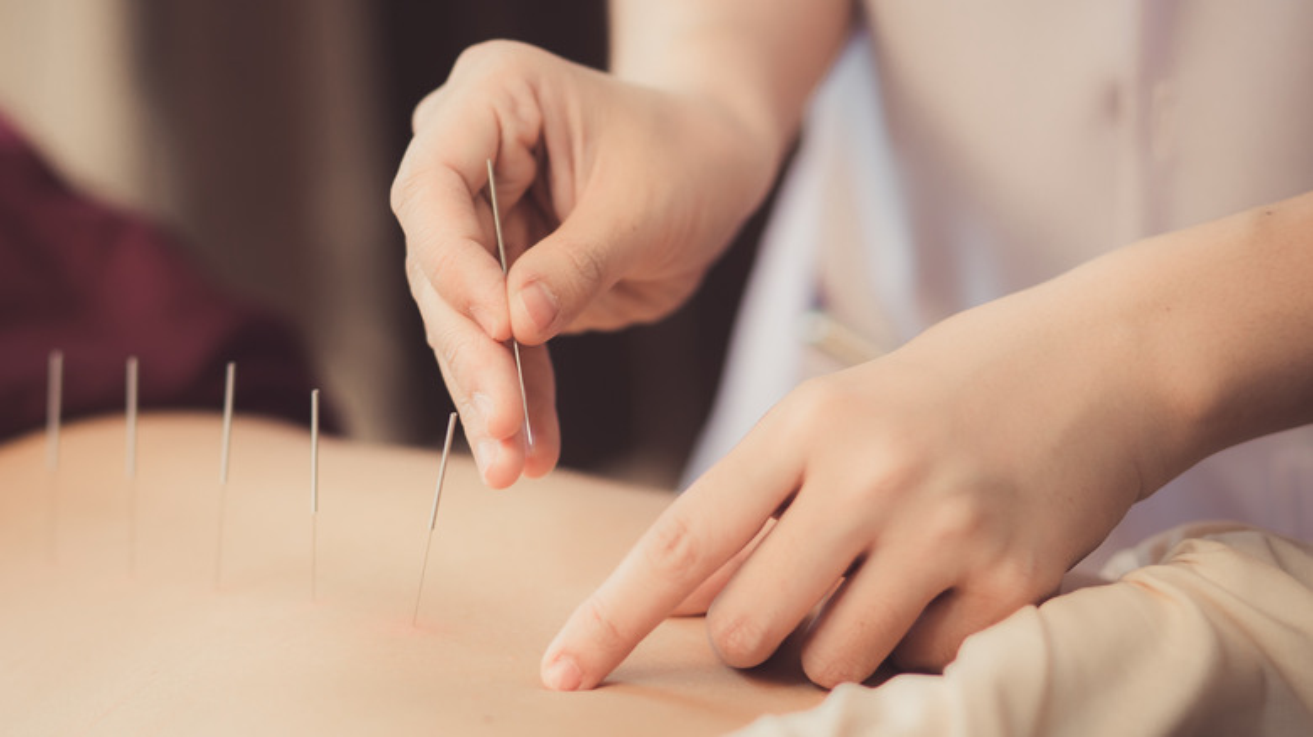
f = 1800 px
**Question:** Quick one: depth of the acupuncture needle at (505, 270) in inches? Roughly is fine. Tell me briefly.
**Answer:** The camera is separated from the acupuncture needle at (505, 270) by 15 in.

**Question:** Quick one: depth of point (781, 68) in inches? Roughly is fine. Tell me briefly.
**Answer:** The camera is separated from point (781, 68) by 20 in.

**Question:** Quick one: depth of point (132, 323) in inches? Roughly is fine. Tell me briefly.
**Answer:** The camera is separated from point (132, 323) by 23 in.

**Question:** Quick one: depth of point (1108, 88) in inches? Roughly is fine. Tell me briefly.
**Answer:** The camera is separated from point (1108, 88) by 18 in.

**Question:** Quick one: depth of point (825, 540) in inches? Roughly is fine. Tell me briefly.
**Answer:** The camera is separated from point (825, 540) by 13 in.

